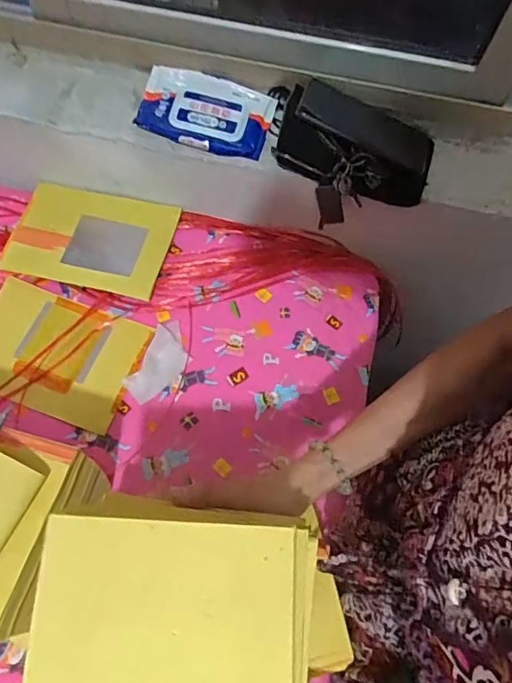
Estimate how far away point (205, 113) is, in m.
0.630
